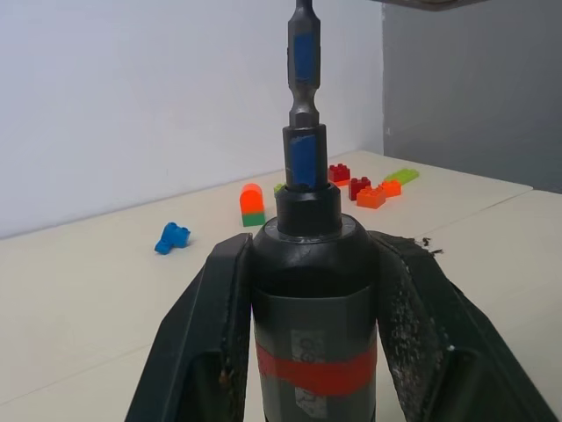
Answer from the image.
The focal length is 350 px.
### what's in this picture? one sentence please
a gripper holds a dark cylindrical tool with a red band and a metal bit on top, over a pale table with colorful toy bricks scattered on it.

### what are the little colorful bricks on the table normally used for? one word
building

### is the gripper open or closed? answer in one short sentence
it's closed around a dark cylindrical object.

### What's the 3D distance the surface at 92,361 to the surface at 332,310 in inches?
10.4 in

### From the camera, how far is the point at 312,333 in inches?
3.2 in

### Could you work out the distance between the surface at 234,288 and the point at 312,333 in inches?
1.0 in

